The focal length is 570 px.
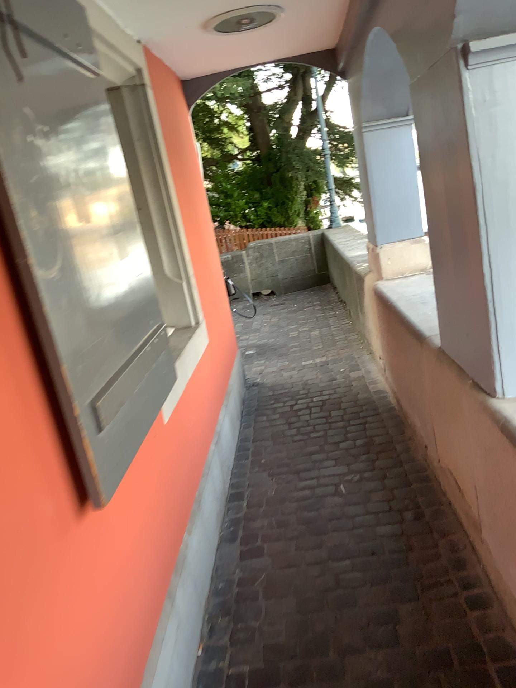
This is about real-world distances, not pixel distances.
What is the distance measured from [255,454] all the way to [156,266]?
4.30ft

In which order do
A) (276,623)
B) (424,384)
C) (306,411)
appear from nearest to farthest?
(276,623), (424,384), (306,411)

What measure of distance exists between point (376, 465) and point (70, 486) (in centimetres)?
190

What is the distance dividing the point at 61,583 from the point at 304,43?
3.24 meters

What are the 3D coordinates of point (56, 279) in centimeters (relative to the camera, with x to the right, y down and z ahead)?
(-43, -13, 122)

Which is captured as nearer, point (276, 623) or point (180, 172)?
point (276, 623)

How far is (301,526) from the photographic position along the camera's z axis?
2451 millimetres

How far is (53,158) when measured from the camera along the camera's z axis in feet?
4.41

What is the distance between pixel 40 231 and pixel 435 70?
1.15m

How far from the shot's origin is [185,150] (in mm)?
3527

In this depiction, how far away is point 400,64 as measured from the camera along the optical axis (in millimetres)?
3061

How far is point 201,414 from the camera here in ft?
9.06

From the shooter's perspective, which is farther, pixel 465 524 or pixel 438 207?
pixel 465 524

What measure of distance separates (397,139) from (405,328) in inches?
54.8

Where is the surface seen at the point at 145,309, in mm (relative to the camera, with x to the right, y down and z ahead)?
(-374, -108, 1882)

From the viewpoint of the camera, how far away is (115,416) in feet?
4.62

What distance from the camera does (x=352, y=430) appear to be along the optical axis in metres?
3.27

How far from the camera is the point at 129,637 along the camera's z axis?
1.42 meters

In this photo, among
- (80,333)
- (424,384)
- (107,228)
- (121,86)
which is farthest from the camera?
(121,86)

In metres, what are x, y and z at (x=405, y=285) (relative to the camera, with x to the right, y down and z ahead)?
(0.85, -0.33, 3.31)

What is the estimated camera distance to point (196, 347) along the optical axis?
2941 millimetres

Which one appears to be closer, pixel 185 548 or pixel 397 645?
pixel 397 645

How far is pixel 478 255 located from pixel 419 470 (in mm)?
1455
